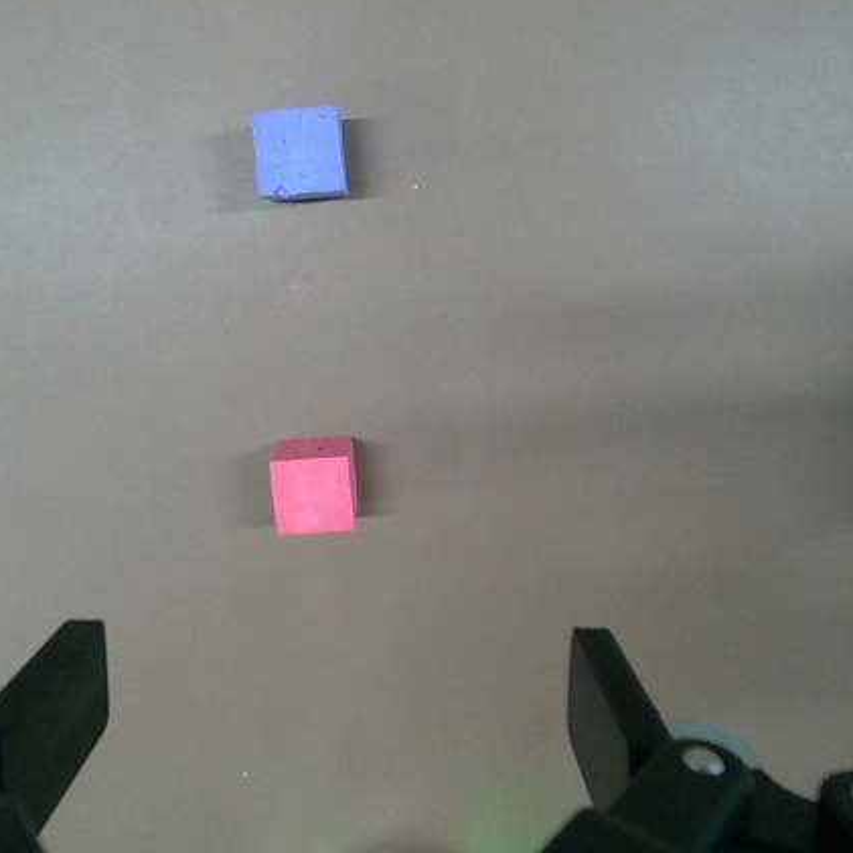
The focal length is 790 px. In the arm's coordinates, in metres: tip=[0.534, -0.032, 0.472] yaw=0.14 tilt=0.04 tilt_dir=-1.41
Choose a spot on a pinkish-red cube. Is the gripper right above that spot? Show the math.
Pinkish-red cube: at (313, 469)
Where the gripper would land: (376, 379)
Offset right in the picture ≈ -0.048 m
Offset up in the picture ≈ -0.059 m
Picture right, in the arm's axes = (cos(yaw), sin(yaw)) = (cos(0.14), sin(0.14)) = (0.990, 0.140)
Picture up, in the arm's axes = (-sin(yaw), cos(yaw)) = (-0.140, 0.990)
Move = offset right × picture right + offset up × picture up = -0.048 × (0.990, 0.140) + (-0.059) × (-0.140, 0.990) = (-0.039, -0.065) m
Target = tip + move = (0.534, -0.032) + (-0.039, -0.065) = (0.495, -0.097) m
Length of the move = √((-0.039)² + (-0.065)²) = 0.076 m
Lined up (within 0.02 m)? 0.076 ≥ 0.02, so no
